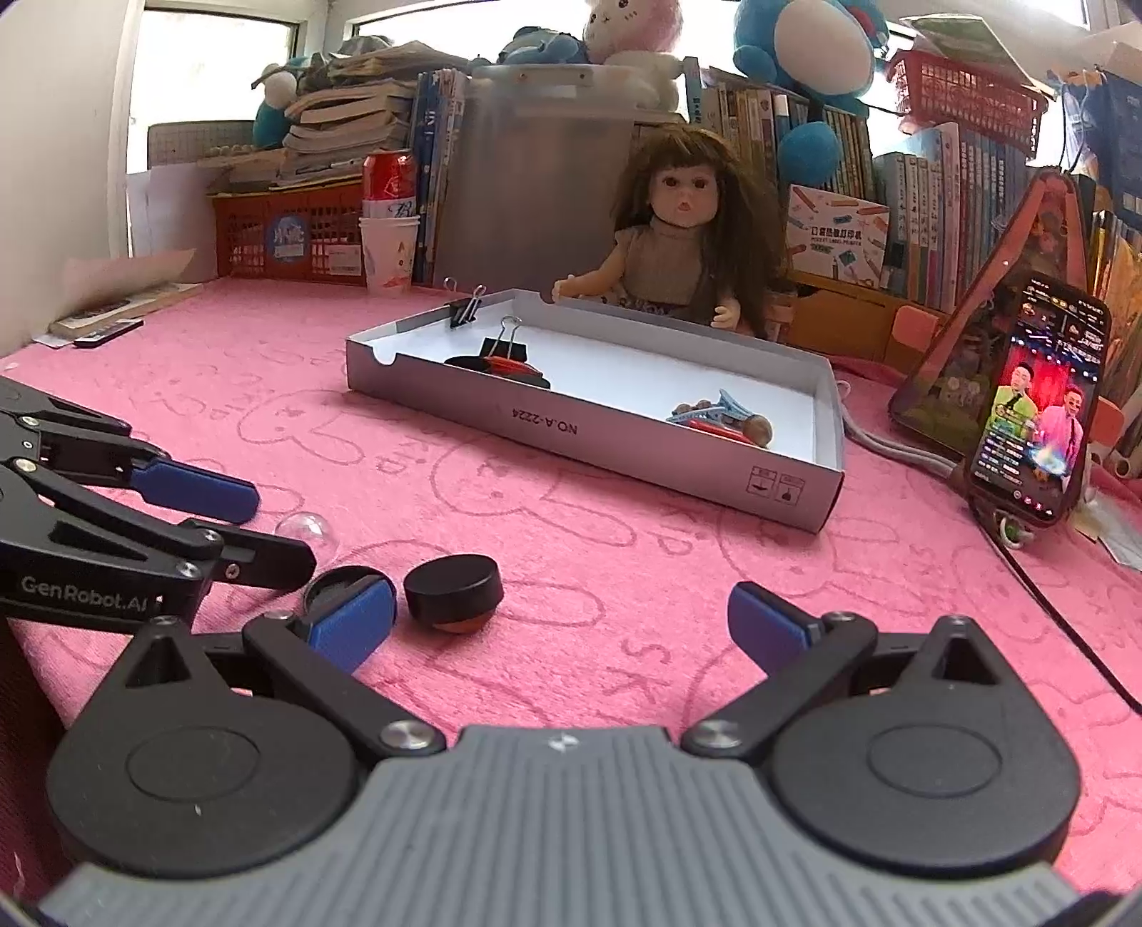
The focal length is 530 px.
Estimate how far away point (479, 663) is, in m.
0.16
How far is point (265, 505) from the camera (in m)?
0.22
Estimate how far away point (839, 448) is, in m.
0.26
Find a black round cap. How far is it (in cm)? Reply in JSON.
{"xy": [446, 590], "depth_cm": 16.0}
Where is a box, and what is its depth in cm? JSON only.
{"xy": [834, 236], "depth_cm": 49.4}
